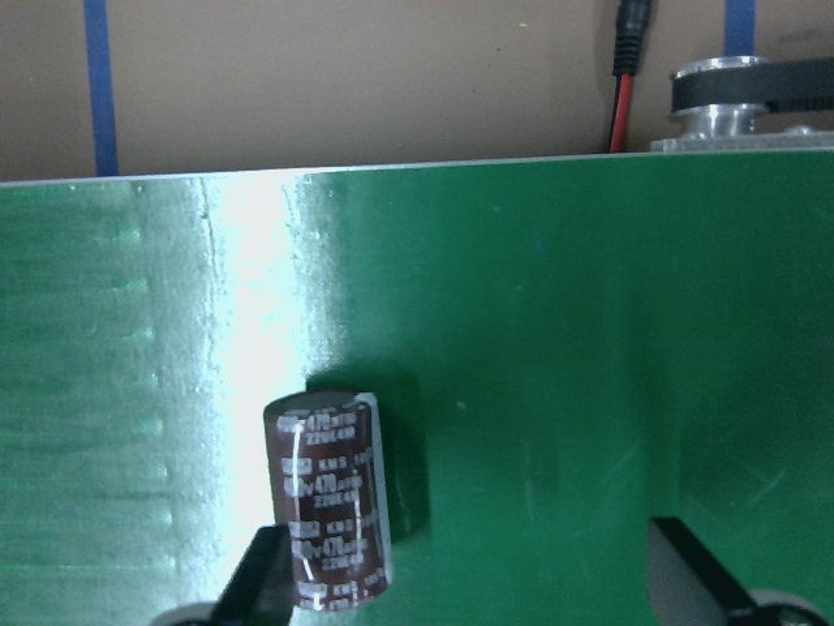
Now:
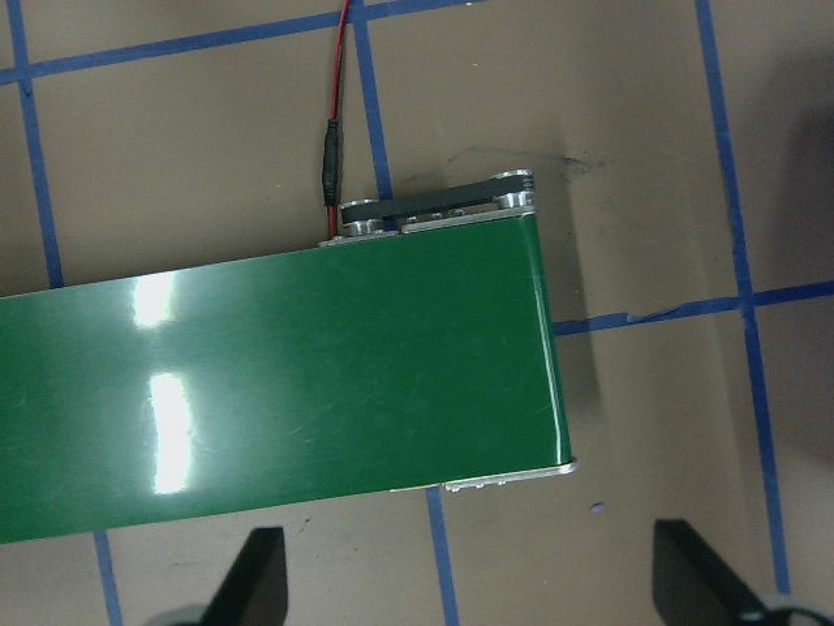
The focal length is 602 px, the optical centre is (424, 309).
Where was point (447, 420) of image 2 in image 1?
out of view
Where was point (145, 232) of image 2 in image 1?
[264, 93]
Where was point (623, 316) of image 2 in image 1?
out of view
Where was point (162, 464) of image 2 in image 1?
hidden
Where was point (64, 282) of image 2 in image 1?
[120, 169]
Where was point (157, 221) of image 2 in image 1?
[287, 73]
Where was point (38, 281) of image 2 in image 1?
[77, 162]
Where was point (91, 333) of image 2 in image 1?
[149, 276]
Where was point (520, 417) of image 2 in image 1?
out of view
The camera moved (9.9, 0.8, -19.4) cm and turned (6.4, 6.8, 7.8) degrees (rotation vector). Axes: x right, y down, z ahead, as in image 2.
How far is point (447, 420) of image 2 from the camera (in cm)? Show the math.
Same point in image 1: out of view, so can't triangulate
Estimated depth ≈ 35.6 cm
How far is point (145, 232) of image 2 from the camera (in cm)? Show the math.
Same point in image 1: (264, 93)
Lens distortion: small
Corrected for the turn = (264, 93) rotated by (-6.4, -6.8, -7.8) degrees = (167, 187)
Shift in y = 187 − 232 = -45 px
Pixels from centre = 187 − 309 = -122 px
Depth = (focal length × move down − pixels from centre × move ahead) / shift = (602 × 0.8 − (-122) × (-19.4)) / (-45) = (481.6 − 2366.8) / (-45) = -1885.2 / (-45) = 41.9 cm
